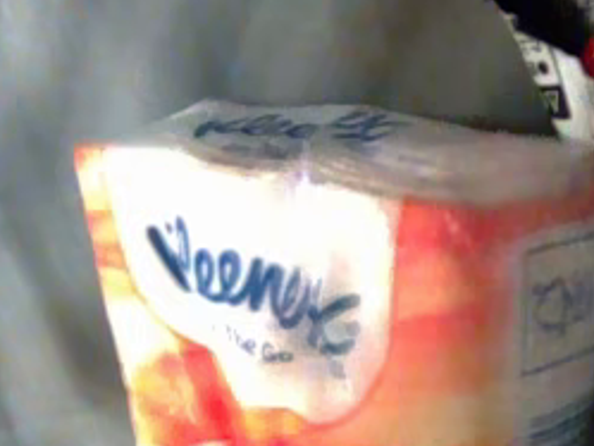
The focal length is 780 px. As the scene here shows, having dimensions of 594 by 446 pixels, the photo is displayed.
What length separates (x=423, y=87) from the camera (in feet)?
0.297

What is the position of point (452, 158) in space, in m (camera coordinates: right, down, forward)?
(0.013, -0.006, 0.066)

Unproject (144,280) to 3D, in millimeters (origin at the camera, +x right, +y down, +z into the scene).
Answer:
(-15, 6, 81)

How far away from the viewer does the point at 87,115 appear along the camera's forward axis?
0.111 m

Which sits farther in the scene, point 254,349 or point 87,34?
point 87,34

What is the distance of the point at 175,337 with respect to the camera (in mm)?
80

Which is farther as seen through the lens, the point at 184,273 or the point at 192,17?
the point at 192,17

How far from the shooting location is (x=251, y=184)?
0.224 feet

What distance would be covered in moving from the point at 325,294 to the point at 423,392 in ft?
0.038

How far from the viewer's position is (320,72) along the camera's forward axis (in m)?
0.095

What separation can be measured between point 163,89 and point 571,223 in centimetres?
6.1

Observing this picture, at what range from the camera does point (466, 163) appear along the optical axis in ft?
0.211

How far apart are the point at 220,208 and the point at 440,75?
0.110ft

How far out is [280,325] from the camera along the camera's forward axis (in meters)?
0.069

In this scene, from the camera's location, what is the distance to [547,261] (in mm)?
61

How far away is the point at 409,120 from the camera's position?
0.087 m

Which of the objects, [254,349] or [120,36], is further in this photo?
[120,36]

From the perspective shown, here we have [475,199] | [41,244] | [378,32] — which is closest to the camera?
[475,199]

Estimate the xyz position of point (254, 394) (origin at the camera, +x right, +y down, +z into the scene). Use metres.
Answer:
(-0.004, 0.016, 0.073)

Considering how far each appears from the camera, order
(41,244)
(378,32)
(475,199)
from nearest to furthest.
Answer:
(475,199) → (378,32) → (41,244)

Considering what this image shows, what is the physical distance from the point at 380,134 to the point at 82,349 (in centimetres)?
6.9

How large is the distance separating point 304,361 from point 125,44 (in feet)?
0.184

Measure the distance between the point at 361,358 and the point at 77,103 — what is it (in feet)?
0.212
